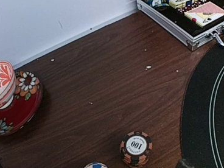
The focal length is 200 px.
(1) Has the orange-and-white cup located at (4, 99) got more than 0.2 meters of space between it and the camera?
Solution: yes
